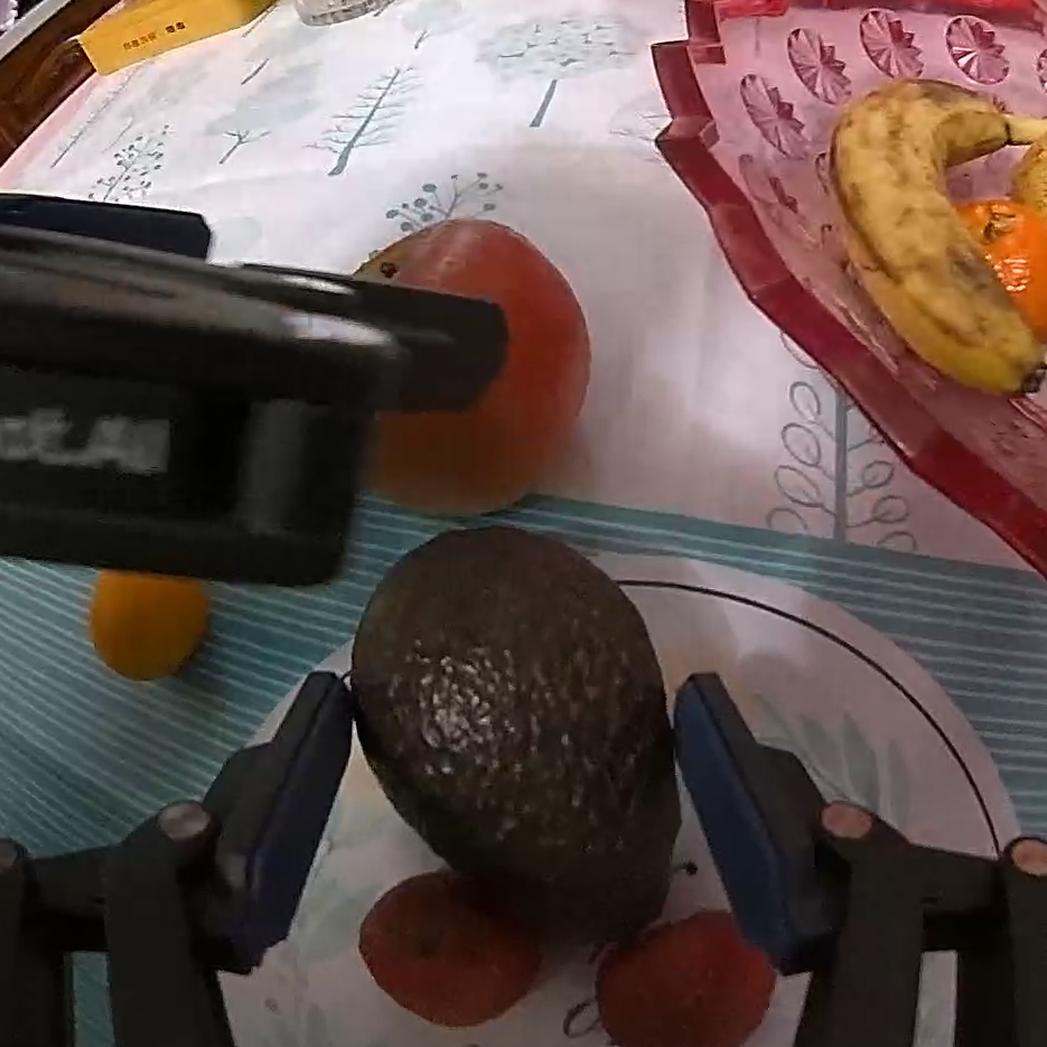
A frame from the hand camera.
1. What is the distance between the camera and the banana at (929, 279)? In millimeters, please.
126 mm
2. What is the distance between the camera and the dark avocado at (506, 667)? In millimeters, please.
108 mm
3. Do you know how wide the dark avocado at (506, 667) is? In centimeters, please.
5.3 cm
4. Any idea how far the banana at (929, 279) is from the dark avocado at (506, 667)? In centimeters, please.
12.2 cm
